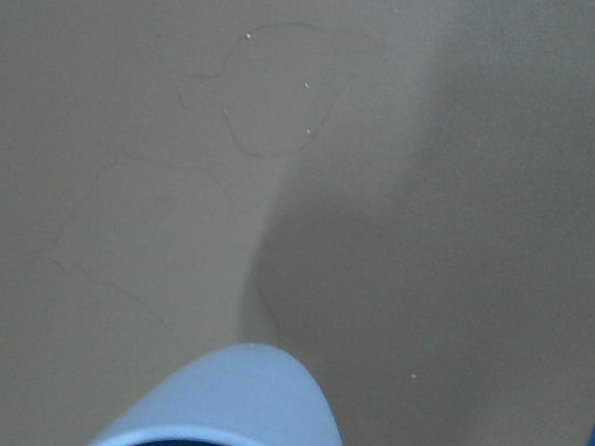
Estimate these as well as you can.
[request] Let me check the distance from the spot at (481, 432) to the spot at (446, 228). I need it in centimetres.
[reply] 9.6 centimetres.
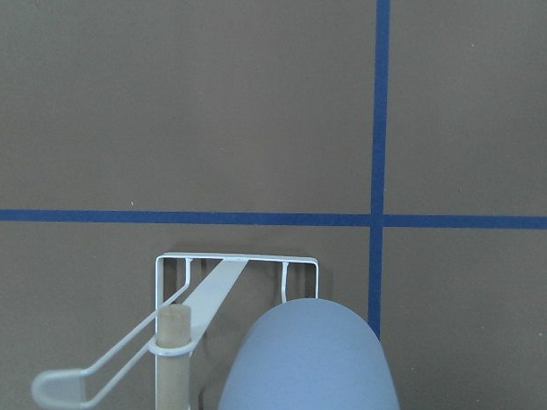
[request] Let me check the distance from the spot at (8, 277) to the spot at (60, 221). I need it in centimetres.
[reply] 7.3 centimetres.
